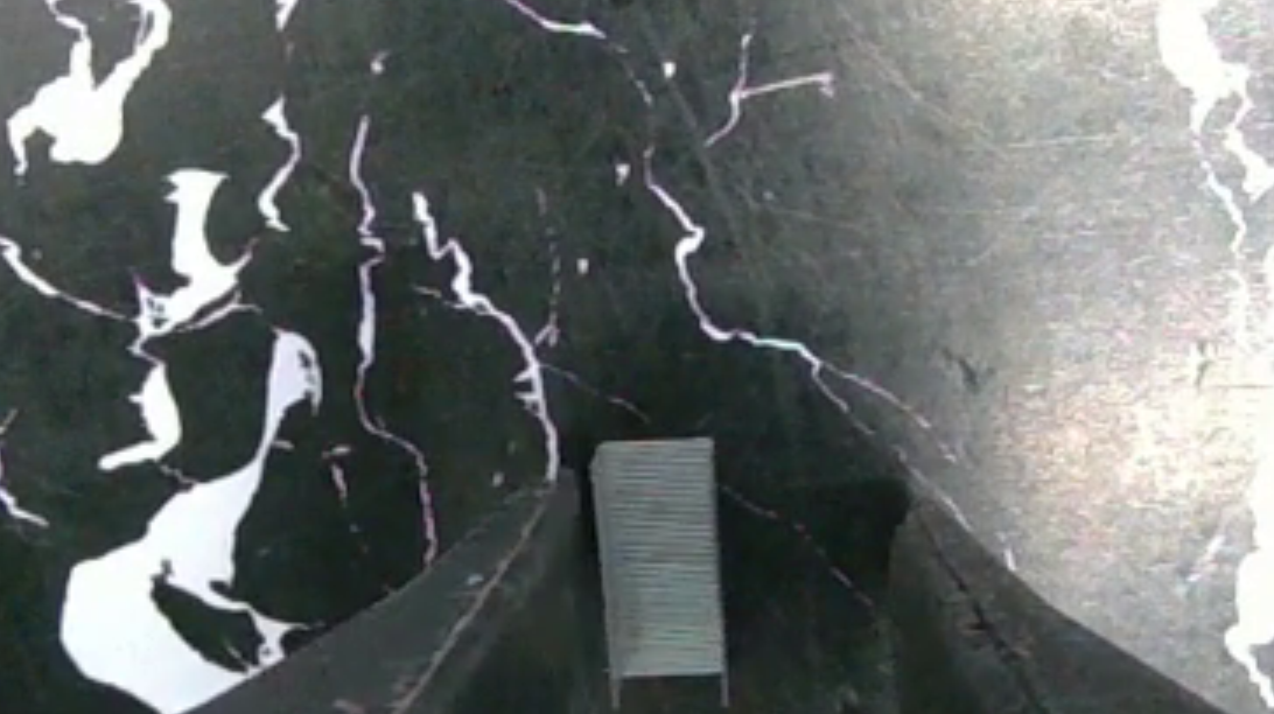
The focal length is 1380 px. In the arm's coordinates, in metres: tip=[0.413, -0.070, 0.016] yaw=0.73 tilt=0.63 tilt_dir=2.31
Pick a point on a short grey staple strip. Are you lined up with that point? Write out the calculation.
Short grey staple strip: at (659, 561)
Spot straight below the gripper: (727, 522)
Offset right in the picture ≈ -0.008 m
Offset up in the picture ≈ -0.004 m
Picture right, in the arm's axes = (cos(yaw), sin(yaw)) = (cos(0.73), sin(0.73)) = (0.745, 0.667)
Picture up, in the arm's axes = (-sin(yaw), cos(yaw)) = (-0.667, 0.745)
Move = offset right · picture right + offset up · picture up = -0.008 · (0.745, 0.667) + (-0.004) · (-0.667, 0.745) = (-0.003, -0.008) m
Goal = tip + move = (0.413, -0.070) + (-0.003, -0.008) = (0.410, -0.078) m
Distance to move = √((-0.003)² + (-0.008)²) = 0.009 m
Lined up (within 0.02 m)? 0.009 < 0.02, so yes
